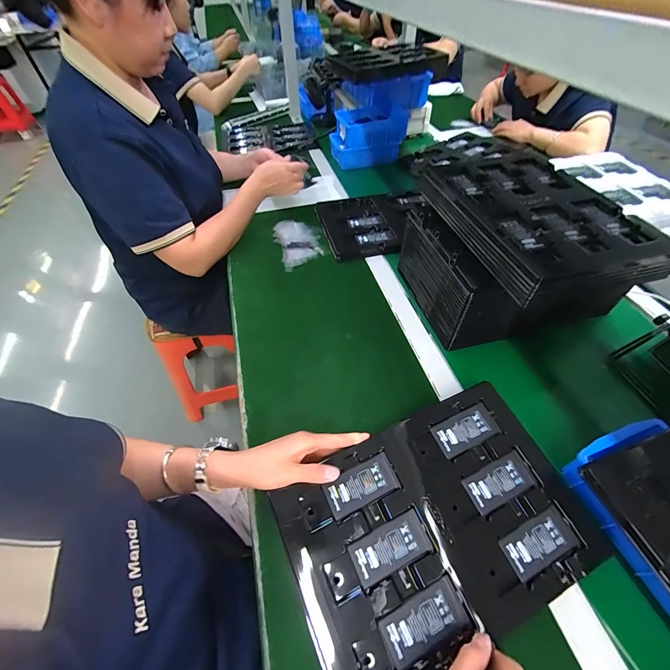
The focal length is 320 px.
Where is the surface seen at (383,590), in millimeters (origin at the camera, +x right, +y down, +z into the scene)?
(51, 267, 336)

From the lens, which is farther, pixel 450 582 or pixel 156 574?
pixel 450 582

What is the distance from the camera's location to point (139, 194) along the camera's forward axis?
1.821 feet

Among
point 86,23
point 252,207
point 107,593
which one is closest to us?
point 107,593

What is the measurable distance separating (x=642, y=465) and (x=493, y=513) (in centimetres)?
17.0

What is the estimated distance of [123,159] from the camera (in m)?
0.539

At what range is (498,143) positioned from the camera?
104.9cm

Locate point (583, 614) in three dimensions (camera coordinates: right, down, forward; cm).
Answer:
(25.9, 29.0, 33.4)

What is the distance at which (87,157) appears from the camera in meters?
0.531

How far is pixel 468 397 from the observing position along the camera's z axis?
17.61 inches

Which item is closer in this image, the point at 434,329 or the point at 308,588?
the point at 308,588

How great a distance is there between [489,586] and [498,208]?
0.505 metres

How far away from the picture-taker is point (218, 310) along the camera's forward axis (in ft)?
2.712

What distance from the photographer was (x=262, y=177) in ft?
2.358

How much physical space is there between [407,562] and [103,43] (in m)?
0.872

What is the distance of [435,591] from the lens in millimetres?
339

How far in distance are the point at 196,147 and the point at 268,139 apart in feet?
1.630

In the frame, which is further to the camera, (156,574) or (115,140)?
(115,140)

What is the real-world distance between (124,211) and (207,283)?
254 millimetres

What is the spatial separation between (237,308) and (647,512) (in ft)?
2.099

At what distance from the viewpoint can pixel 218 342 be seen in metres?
1.001

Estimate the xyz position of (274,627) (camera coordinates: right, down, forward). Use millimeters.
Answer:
(-64, 310, 341)

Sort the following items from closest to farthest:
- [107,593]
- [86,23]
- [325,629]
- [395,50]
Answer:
1. [107,593]
2. [325,629]
3. [86,23]
4. [395,50]
